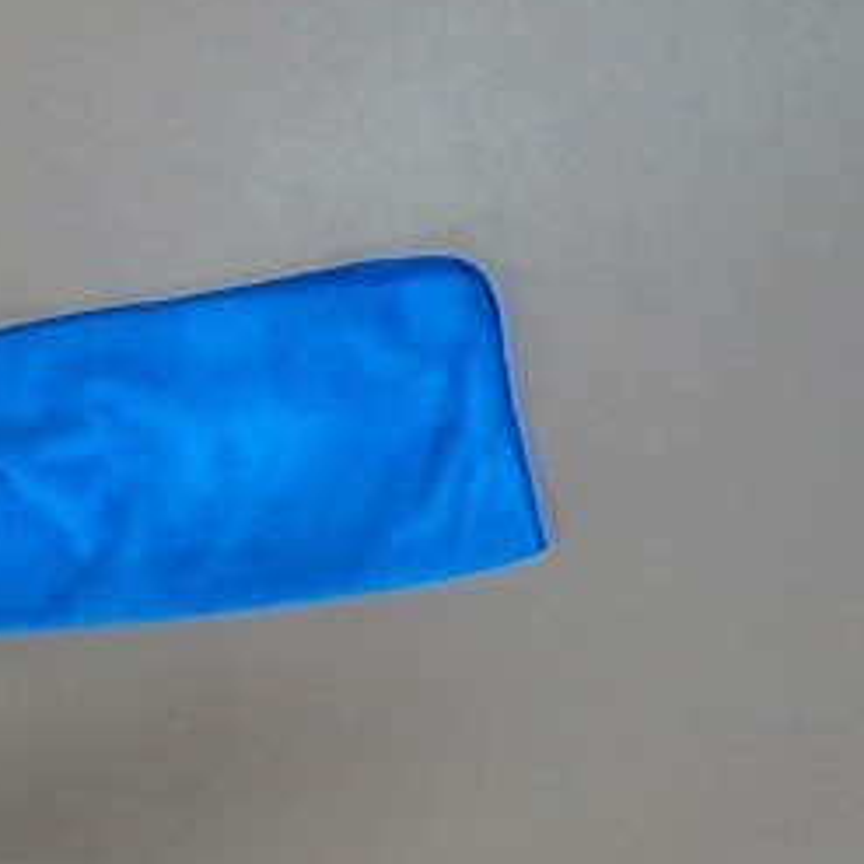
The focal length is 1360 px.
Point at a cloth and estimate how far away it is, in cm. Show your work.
Location: (288, 438)
Endpoints: (177, 299), (209, 609)
Size in the image = √((209 - 177)² + (609 - 299)²) = 312 px
Real size ≈ 14.7 cm
Depth = focal length · real size / size in the image = 1360 · 14.7 / 312 = 64.1 cm
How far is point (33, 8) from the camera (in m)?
0.614
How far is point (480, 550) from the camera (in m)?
0.639
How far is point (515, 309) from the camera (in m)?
0.626
